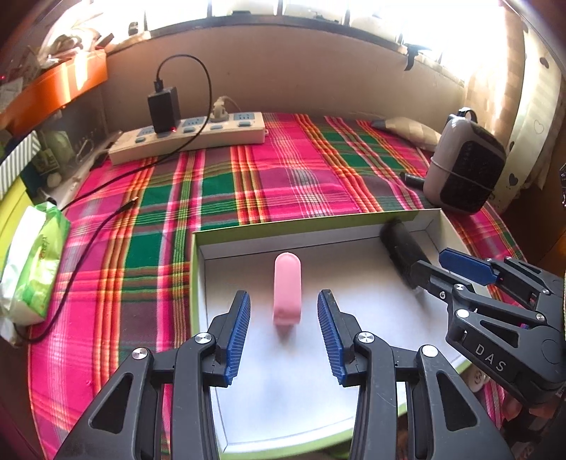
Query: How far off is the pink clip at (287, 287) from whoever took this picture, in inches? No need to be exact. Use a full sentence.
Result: Along the camera's viewing axis, the pink clip at (287, 287) is 5 in out.
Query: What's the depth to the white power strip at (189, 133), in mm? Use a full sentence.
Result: From where the picture was taken, the white power strip at (189, 133) is about 265 mm away.
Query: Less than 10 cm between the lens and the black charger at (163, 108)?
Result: no
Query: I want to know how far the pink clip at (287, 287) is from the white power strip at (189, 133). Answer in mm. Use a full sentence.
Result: The distance from the pink clip at (287, 287) to the white power strip at (189, 133) is 261 mm.
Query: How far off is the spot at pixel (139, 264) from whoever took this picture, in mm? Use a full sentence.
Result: From the viewpoint of this photo, the spot at pixel (139, 264) is 163 mm away.
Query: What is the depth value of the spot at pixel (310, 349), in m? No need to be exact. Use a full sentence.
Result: Seen from the camera, the spot at pixel (310, 349) lies at a depth of 0.14 m.
